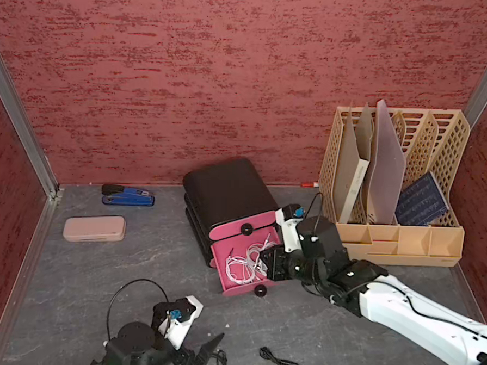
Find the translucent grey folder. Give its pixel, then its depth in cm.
(386, 177), 105.0 cm
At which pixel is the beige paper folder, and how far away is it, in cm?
(352, 170), 90.0 cm
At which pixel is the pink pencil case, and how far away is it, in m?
(75, 229), 1.105 m
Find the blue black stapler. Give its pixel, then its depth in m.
(111, 195), 1.181 m
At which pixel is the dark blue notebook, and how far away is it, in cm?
(421, 202), 103.7 cm
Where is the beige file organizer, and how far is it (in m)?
(386, 176), 1.052 m
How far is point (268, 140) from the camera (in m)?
1.135
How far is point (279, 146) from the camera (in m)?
1.171
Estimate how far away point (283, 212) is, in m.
0.777
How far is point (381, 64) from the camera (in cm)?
95.5
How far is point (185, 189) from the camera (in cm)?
102.4
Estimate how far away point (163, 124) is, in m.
1.090
